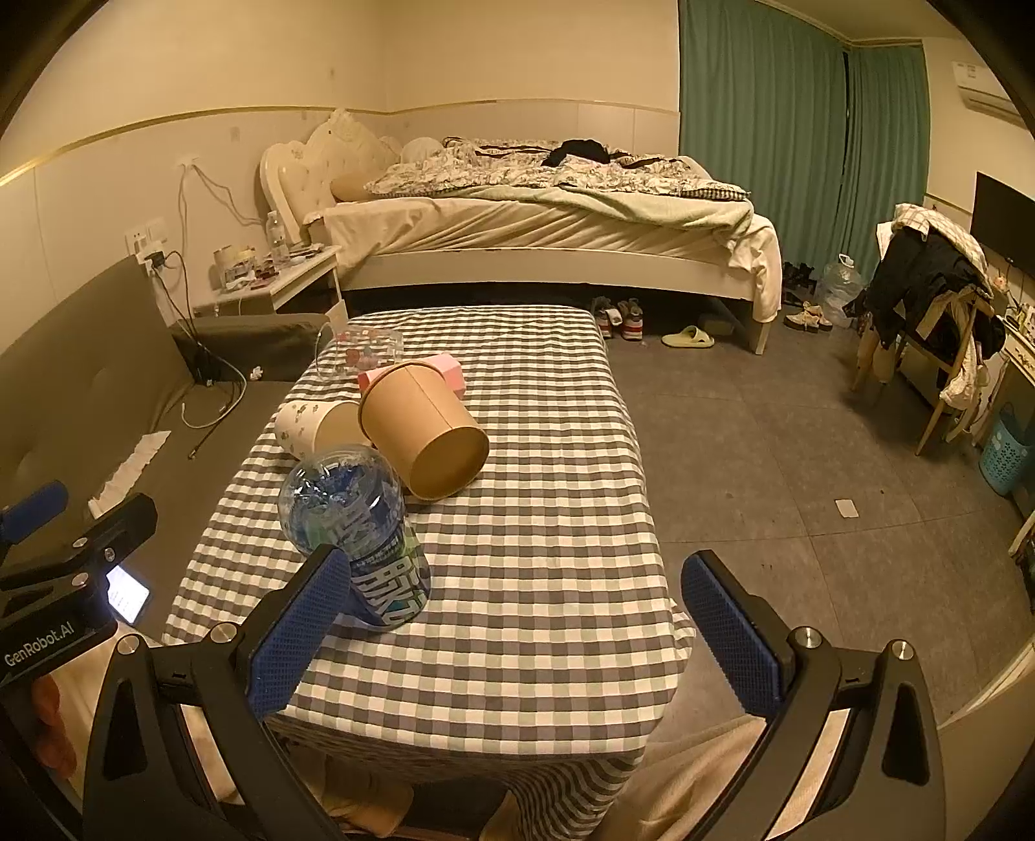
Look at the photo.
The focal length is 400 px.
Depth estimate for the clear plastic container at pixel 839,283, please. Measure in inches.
~69.5 inches

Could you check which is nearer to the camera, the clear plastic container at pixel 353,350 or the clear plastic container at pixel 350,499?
The clear plastic container at pixel 350,499

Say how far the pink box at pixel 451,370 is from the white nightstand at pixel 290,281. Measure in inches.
~40.6 inches

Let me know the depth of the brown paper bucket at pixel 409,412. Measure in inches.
~11.6 inches

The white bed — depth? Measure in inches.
~55.0 inches

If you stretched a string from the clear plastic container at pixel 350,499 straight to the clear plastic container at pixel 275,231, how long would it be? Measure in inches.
~52.0 inches

